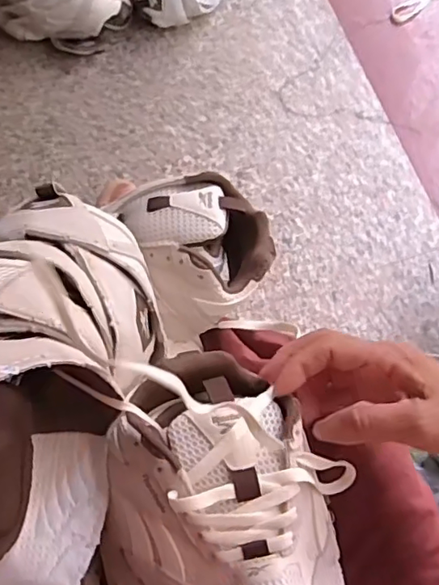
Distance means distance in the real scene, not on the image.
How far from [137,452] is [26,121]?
2.707ft

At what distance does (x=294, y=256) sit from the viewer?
0.904 metres

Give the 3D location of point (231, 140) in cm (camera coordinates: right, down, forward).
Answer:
(1.8, -25.6, 98.7)

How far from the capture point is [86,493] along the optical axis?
13.81 inches

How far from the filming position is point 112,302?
37.1 centimetres

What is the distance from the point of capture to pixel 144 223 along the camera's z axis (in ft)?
1.505

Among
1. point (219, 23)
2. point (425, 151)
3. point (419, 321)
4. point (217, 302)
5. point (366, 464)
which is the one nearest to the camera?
point (366, 464)

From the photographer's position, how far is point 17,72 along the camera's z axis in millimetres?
1031

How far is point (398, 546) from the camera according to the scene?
1.263ft

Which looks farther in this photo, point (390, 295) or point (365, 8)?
point (365, 8)

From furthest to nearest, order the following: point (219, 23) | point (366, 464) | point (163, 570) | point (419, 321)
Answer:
point (219, 23) → point (419, 321) → point (366, 464) → point (163, 570)

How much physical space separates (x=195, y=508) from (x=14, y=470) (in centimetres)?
11.7

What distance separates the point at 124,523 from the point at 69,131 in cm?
79.8

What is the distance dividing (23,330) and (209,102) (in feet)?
2.602

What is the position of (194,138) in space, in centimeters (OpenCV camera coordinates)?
(-4.5, -25.9, 98.4)

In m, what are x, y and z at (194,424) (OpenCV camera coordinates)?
(-0.016, 0.082, 0.337)

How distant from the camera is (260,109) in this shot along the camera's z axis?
3.313ft

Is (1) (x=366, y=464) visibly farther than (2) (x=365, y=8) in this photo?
No

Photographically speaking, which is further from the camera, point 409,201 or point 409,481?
point 409,201

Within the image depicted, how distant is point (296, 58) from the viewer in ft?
3.445

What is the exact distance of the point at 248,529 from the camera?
32.0cm

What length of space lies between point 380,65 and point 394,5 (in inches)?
5.32

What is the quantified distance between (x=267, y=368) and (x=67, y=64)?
852 mm
